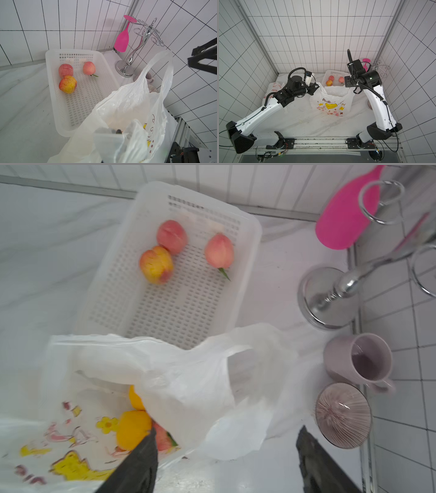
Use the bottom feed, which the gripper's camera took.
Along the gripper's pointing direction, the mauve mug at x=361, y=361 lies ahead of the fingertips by 30 cm.
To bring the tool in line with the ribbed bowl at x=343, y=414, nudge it right.
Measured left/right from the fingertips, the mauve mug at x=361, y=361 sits 28 cm right.
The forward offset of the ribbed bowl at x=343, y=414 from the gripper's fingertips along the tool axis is 24 cm.
